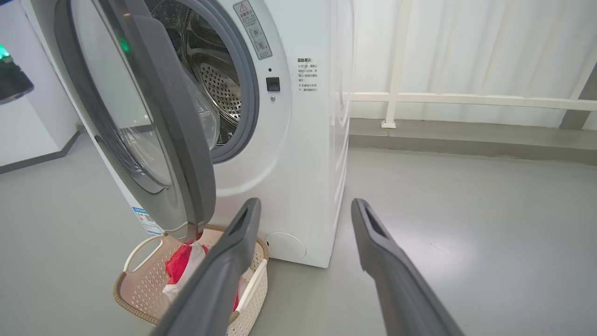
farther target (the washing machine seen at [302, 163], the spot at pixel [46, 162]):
the spot at pixel [46, 162]
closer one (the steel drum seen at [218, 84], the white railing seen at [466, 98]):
the steel drum
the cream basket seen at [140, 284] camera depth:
52.1 cm
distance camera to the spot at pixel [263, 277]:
48.9 cm
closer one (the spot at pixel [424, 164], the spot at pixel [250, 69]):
the spot at pixel [250, 69]
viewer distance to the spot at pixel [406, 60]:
115.3 cm
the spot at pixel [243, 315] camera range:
42.0 cm
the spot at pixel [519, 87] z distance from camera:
104.5 cm
